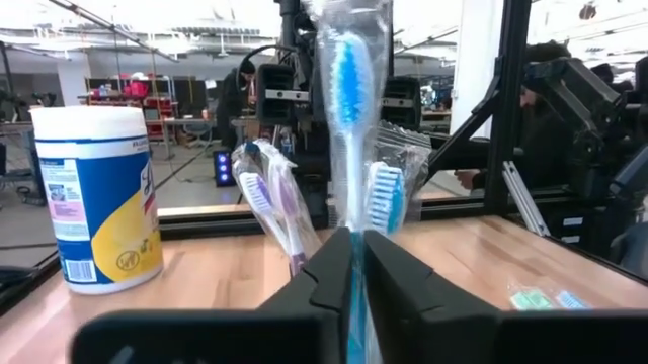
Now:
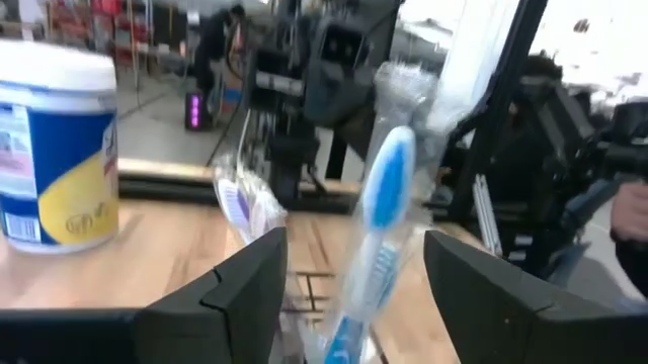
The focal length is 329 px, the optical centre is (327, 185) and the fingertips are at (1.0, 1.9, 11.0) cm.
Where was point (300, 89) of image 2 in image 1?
[307, 98]
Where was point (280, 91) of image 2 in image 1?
[289, 99]
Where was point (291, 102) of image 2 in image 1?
[303, 117]
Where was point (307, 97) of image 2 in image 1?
[314, 103]
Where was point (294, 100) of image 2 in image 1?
[304, 112]
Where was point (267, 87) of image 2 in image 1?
[276, 97]
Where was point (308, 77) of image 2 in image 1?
[313, 88]
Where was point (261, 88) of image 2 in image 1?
[270, 98]
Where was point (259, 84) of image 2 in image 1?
[270, 98]
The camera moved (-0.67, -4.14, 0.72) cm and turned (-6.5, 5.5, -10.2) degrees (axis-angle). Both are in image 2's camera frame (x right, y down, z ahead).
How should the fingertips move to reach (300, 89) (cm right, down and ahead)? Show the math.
Same point in image 1: (307, 98)
Lens distortion: small
With the camera's turn undone = (307, 98) rotated by (6.5, -5.5, 10.2) degrees = (294, 51)
Disparity in y = 51 - 89 = -38 px
Pixels from centre = 51 - 185 = -134 px
Depth = (focal length · move down - pixels from centre · move ahead) / disparity = (329 · (-4.14) - (-134) · 0.72) / (-38) = (-1362.06 - (-96.48)) / (-38) = -1265.58 / (-38) = 33.3 cm
Right of the camera = (x - centre x) · depth / focal length = (300 - 327) · 33.3 / 329 = -2.7 cm
Down from the camera = (y - centre y) · depth / focal length = (89 - 185) · 33.3 / 329 = -9.7 cm
From the fingertips = (right, down, depth) - fingertips = (-2.7, -9.7, 33.3) - (1.0, 1.9, 11.0) = (-3.7, -11.6, 22.3) cm
Between the fingers? no
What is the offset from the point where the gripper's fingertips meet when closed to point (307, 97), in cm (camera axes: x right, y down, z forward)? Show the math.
Same point in image 1: (314, 103)
Lens distortion: small
With the camera's turn undone = (314, 103) rotated by (6.5, -5.5, 10.2) degrees = (300, 58)
Disparity in y = 58 - 97 = -39 px
Pixels from centre = 58 - 185 = -127 px
Depth = (focal length · move down - pixels from centre · move ahead) / disparity = (329 · (-4.14) - (-127) · 0.72) / (-39) = (-1362.06 - (-91.44)) / (-39) = -1270.62 / (-39) = 32.6 cm
Right of the camera = (x - centre x) · depth / focal length = (307 - 327) · 32.6 / 329 = -2.0 cm
Down from the camera = (y - centre y) · depth / focal length = (97 - 185) · 32.6 / 329 = -8.7 cm
From the fingertips = (right, down, depth) - fingertips = (-2.0, -8.7, 32.6) - (1.0, 1.9, 11.0) = (-3.0, -10.6, 21.6) cm
Between the fingers? no
